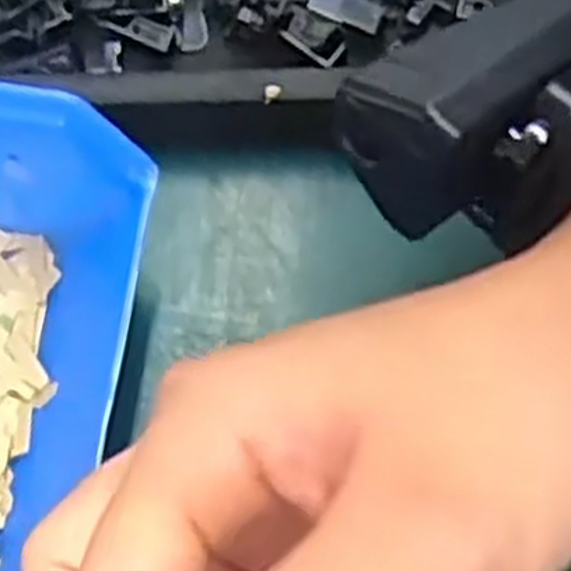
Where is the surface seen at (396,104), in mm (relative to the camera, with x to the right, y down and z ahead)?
(21, -34, 210)

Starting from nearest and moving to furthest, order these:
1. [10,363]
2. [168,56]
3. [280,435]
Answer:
1. [280,435]
2. [10,363]
3. [168,56]

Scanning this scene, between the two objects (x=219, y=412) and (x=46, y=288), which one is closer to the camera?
(x=219, y=412)

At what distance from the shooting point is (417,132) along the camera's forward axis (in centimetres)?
20.9

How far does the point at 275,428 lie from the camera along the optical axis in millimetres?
175

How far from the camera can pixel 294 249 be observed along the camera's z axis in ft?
0.997

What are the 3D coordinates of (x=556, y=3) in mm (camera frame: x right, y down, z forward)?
(55, -58, 230)

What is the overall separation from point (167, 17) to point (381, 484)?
0.625ft

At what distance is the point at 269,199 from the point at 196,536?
0.148 meters

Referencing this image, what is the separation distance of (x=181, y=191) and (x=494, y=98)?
12.4cm

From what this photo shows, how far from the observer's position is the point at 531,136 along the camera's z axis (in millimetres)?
210

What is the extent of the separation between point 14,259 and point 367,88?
123 mm

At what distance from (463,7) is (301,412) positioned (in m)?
0.190

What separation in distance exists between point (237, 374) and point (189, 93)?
13.7 cm

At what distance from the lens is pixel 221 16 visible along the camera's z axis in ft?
1.034

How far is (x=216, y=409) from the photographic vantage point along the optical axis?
0.576ft

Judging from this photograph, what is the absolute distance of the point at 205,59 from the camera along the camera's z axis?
30.9 centimetres

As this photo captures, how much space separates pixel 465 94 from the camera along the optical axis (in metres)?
0.208

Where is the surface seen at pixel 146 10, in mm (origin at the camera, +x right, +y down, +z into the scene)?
(-40, -79, 308)

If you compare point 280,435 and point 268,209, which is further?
point 268,209

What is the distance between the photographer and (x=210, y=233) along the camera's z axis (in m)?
0.306

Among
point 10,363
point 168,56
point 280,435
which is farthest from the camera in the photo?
point 168,56

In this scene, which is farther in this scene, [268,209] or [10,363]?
[268,209]
